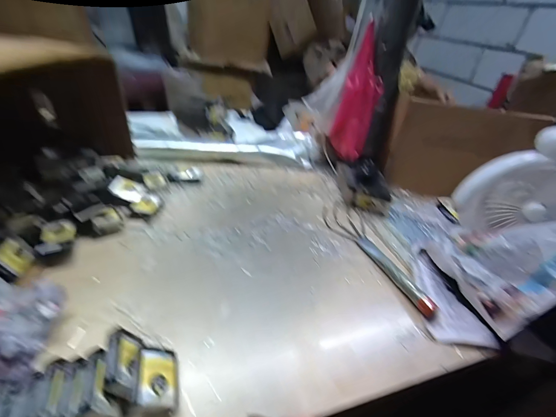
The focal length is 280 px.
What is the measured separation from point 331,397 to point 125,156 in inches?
28.83

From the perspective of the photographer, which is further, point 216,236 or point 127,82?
point 127,82

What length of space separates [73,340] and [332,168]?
0.728 metres

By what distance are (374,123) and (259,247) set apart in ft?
1.658

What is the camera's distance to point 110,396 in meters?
0.330

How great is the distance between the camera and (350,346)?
1.441 ft

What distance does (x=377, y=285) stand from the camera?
0.541m

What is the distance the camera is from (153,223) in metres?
0.624

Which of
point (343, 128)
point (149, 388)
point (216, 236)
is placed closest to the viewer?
point (149, 388)

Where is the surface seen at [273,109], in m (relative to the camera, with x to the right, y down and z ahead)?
(-0.017, -0.373, 1.047)

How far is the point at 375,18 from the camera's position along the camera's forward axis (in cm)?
67.1

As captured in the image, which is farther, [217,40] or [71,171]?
[217,40]

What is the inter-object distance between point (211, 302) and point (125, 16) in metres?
2.638

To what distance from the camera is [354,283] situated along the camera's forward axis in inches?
21.21

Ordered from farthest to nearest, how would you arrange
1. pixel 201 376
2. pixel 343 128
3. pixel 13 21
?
pixel 13 21
pixel 343 128
pixel 201 376

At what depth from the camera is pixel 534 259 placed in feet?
1.427

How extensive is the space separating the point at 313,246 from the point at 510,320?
0.349 metres

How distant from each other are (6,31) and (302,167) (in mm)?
1953

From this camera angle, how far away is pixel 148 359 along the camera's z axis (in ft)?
1.180

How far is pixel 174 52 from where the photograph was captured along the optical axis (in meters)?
2.133

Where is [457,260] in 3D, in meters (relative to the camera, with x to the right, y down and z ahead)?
(0.344, 0.099, 0.534)

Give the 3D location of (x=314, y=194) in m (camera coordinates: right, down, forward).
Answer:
(0.104, -0.039, 0.783)

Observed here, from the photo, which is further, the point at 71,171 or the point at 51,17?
the point at 51,17
